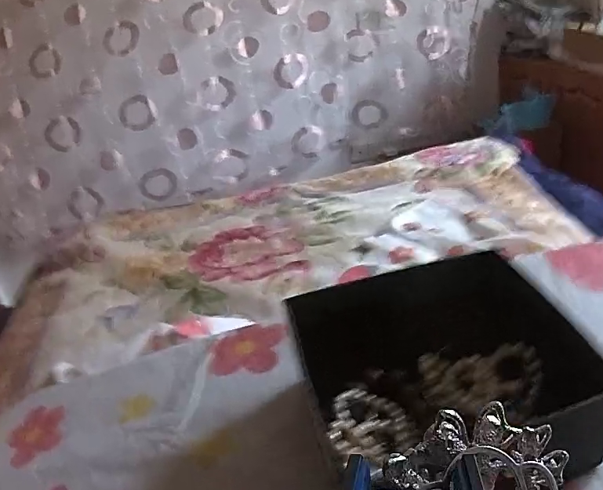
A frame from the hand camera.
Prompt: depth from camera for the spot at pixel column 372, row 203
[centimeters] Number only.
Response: 117.0

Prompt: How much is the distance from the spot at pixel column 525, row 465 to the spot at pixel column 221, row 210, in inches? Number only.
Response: 48.9

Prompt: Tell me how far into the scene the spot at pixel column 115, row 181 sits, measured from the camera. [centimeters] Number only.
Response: 193.7

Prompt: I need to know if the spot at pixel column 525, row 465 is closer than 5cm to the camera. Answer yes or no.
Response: no

